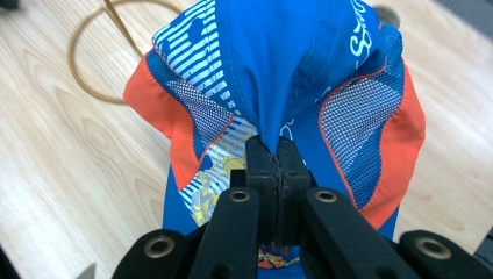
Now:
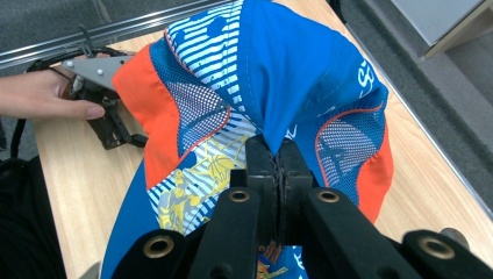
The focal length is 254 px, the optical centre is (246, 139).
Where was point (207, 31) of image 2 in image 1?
moved
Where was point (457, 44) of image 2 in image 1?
out of view
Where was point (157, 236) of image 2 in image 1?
on the gripper
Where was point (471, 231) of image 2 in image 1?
[398, 3]
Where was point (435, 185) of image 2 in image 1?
out of view
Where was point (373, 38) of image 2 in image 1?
out of view
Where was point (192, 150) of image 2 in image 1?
moved
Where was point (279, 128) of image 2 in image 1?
moved
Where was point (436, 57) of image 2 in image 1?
out of view
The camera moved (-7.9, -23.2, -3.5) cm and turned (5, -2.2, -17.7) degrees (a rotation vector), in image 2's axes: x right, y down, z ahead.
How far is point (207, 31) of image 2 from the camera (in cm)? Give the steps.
Match in image 1: it moved, so can't triangulate
Depth: about 10.6 cm
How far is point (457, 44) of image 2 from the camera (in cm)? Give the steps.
Match in image 1: out of view, so can't triangulate
Depth: about 136.6 cm
